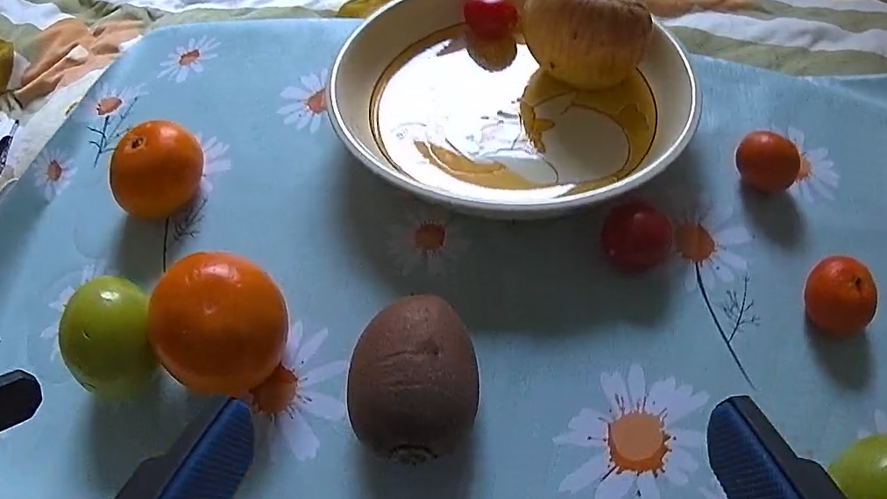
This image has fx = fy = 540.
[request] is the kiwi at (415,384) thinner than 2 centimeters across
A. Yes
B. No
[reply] B. No
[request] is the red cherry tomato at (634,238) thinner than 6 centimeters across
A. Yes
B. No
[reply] A. Yes
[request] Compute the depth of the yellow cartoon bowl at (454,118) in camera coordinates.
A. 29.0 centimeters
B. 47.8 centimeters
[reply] A. 29.0 centimeters
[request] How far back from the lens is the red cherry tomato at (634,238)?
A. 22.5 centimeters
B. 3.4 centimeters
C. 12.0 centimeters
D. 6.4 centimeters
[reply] A. 22.5 centimeters
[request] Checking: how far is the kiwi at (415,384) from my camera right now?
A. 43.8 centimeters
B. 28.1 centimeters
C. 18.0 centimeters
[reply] C. 18.0 centimeters
